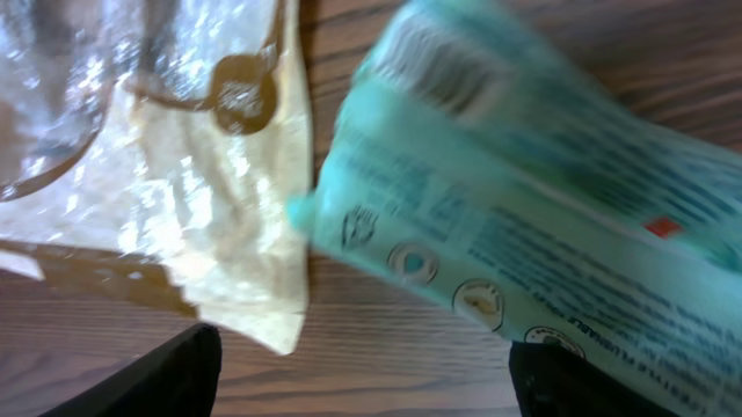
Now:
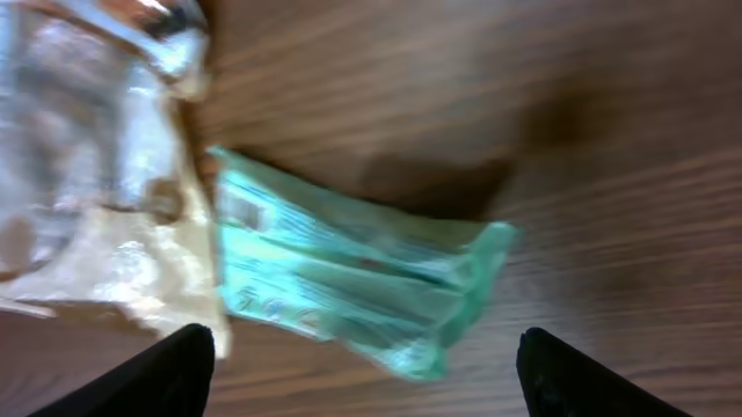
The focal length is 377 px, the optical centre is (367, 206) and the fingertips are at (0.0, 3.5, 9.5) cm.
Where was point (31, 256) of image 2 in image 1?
[17, 173]
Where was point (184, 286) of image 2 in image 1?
[257, 239]
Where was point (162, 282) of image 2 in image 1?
[224, 227]
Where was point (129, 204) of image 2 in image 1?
[184, 94]
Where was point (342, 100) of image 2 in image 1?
out of view
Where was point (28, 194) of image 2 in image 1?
[24, 63]
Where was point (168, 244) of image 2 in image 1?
[243, 168]
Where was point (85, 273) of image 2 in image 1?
[103, 205]
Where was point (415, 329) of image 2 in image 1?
out of view
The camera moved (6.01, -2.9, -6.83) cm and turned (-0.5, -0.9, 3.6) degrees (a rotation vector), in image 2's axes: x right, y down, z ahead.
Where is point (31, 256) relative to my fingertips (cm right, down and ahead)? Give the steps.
In image 1: (17, 173)
Lens distortion: small
With the camera's turn undone = (17, 173) rotated by (0.5, 0.9, -3.6) degrees = (26, 192)
Disparity in y = 192 - 256 = -64 px
Pixels from centre = 192 - 206 = -14 px
Depth = (focal length * move down - pixels from centre * move ahead) / disparity = (377 * (-2.9) - (-14) * (-6.83)) / (-64) = (-1093.3 - 95.62) / (-64) = -1188.92 / (-64) = 18.6 cm
Right of the camera ≈ -16.8 cm
Down from the camera ≈ 2.5 cm
From the fingertips = (right, down, depth) - fingertips = (-16.8, 2.5, 18.6) - (0.0, 3.5, 9.5) = (-16.8, -1.0, 9.1) cm
Is that point where the fingertips would close? no
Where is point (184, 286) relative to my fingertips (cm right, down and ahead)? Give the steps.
In image 1: (257, 239)
Lens distortion: small
With the camera's turn undone = (257, 239) rotated by (0.5, 0.9, -3.6) degrees = (266, 242)
Disparity in x = 266 - 184 = 82 px
Pixels from centre = 266 - 367 = -101 px
Depth = (focal length * move right - pixels from centre * move ahead) / disparity = (377 * 6.01 - (-101) * (-6.83)) / 82 = (2265.77 - 689.83) / 82 = 1575.94 / 82 = 19.2 cm
Right of the camera = (x - centre x) * depth / focal length = (184 - 367) * 19.2 / 377 = -9.3 cm
Down from the camera = (y - centre y) * depth / focal length = (286 - 206) * 19.2 / 377 = 4.1 cm
From the fingertips = (right, down, depth) - fingertips = (-9.3, 4.1, 19.2) - (0.0, 3.5, 9.5) = (-9.3, 0.6, 9.7) cm
Is that point where the fingertips would close? no
